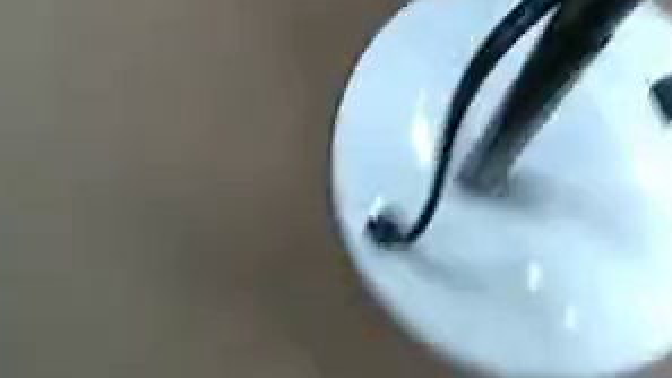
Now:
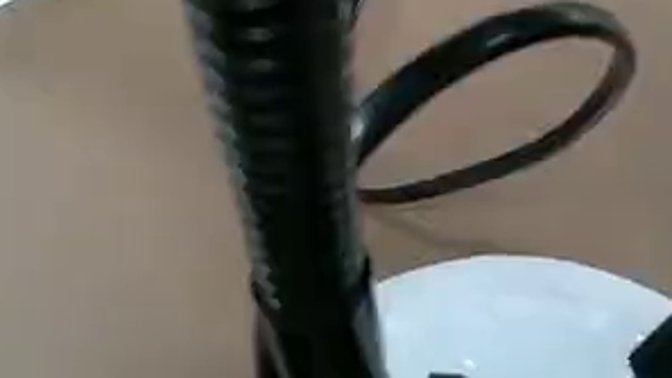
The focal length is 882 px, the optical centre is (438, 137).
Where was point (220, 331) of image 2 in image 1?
[357, 6]
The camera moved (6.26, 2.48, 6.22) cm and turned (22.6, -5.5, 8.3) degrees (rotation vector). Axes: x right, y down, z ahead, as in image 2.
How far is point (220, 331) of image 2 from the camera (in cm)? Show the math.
Same point in image 1: (357, 6)
Lens distortion: small
Without the rotation = (357, 6) rotated by (-22.6, 5.5, -8.3) degrees = (449, 365)
Shift in x = 449 − 220 = 229 px
Pixels from centre = 449 − 438 = 11 px
Depth = (focal length × move right − pixels from centre × move ahead) / shift = (882 × 6.26 − 11 × 6.22) / 229 = (5521.32 − 68.42) / 229 = 5452.9 / 229 = 23.8 cm
